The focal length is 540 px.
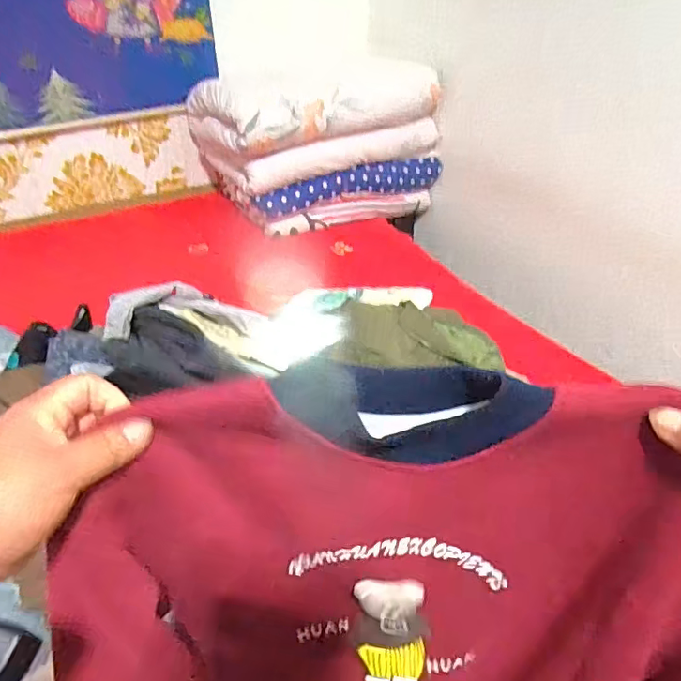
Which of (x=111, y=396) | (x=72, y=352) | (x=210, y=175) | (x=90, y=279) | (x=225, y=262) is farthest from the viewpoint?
(x=210, y=175)

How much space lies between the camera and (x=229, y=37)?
172.3cm

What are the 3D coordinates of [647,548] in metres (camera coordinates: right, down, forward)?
(0.176, 0.119, 0.307)

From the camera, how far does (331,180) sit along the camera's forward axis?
65.80 inches

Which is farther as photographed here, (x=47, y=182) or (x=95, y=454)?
(x=47, y=182)

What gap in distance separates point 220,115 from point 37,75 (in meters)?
0.56

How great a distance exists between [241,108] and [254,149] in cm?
11.0

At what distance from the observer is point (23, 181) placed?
5.487 ft

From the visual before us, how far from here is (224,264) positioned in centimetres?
166.3

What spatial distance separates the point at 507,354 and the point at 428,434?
0.95 metres

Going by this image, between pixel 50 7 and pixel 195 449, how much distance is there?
1706mm

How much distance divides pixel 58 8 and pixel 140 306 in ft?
3.74

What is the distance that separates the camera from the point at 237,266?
1.67 meters

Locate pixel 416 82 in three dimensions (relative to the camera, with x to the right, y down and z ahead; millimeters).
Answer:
(236, -806, 1673)

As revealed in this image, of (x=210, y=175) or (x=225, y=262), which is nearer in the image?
(x=225, y=262)

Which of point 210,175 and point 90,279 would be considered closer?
point 90,279

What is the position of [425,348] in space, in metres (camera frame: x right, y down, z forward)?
(0.157, 0.015, 0.991)

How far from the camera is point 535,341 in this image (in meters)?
1.25

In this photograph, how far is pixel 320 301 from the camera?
1.16m

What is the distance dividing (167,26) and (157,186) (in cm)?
50.3

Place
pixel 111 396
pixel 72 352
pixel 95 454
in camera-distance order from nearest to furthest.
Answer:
pixel 95 454, pixel 111 396, pixel 72 352

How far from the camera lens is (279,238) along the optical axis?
1690mm

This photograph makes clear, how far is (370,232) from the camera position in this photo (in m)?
1.77
